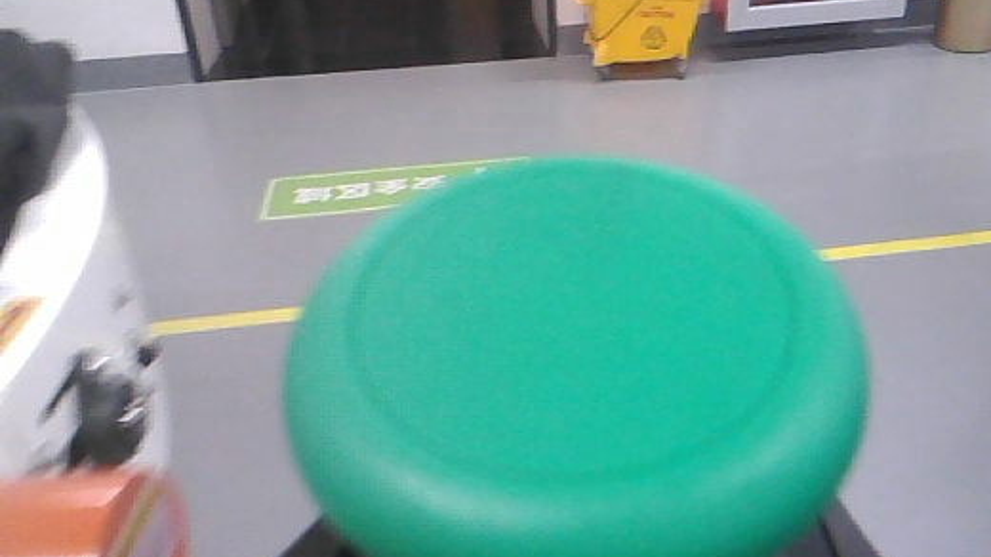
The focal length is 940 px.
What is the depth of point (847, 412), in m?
0.070
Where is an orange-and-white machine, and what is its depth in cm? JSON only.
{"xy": [77, 535], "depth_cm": 49.1}
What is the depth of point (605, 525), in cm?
6.5
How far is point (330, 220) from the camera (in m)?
2.559
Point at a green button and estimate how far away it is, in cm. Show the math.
Position in the image: (576, 376)
Opposite edges: (284, 390), (869, 390)
Apparent size = 869 − 284 = 585 px
True size ≈ 4.5 cm
Distance = focal length × true size / apparent size = 940 × 4.5 / 585 = 7.2 cm
